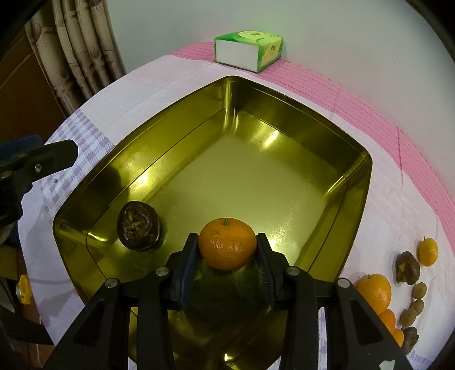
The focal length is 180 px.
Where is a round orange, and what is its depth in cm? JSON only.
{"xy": [227, 252], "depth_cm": 9.7}
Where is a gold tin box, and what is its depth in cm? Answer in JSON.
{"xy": [283, 98], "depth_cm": 15.0}
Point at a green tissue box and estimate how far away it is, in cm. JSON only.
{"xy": [249, 50], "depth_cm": 22.8}
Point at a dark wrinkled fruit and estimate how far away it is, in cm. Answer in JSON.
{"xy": [138, 229], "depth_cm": 11.6}
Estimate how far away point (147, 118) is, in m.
0.198
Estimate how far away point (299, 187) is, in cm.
15.6
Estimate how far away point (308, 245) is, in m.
0.133
